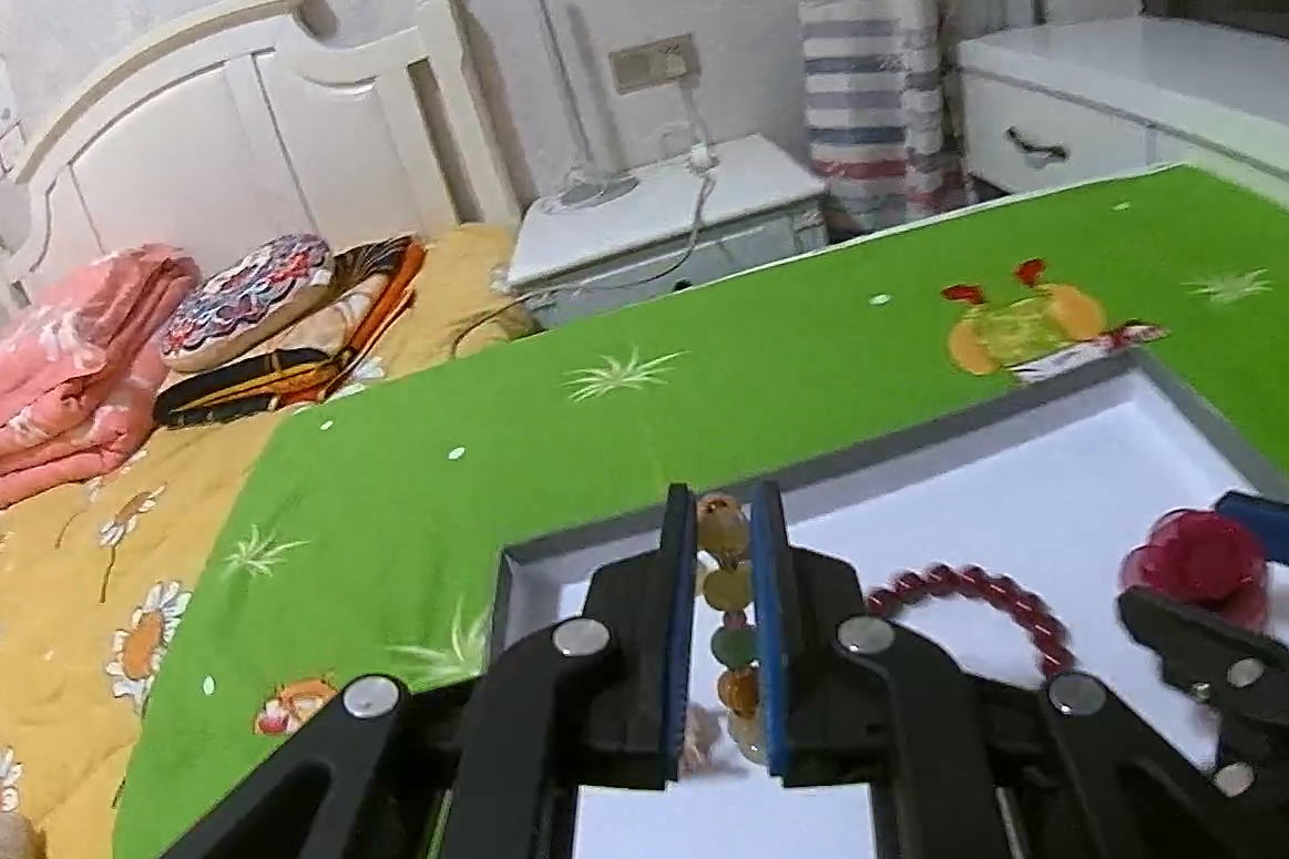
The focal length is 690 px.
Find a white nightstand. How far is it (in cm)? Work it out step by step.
Position in the image: (760, 216)
Opposite edges: (508, 273), (821, 181)
Size in the image = sqrt((821 - 508)^2 + (273 - 181)^2) = 326 px
Actual size ≈ 52.2 cm
Distance from the camera = focal length * actual size / size in the image = 690 * 52.2 / 326 = 110.5 cm
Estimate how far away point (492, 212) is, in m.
1.339
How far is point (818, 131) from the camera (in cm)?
113.1
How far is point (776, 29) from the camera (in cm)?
130.5
